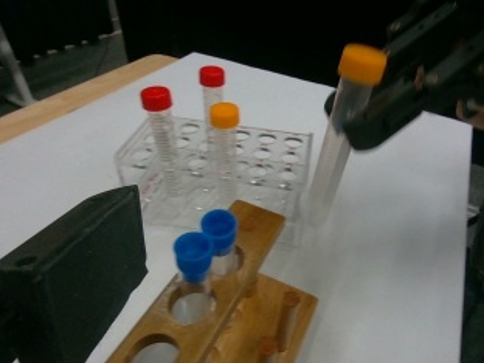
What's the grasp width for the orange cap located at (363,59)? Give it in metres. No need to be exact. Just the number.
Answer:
0.02
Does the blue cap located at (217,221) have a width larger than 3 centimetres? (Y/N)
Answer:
N
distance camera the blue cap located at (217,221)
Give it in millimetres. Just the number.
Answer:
156
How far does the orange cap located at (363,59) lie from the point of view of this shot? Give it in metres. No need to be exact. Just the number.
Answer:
0.15
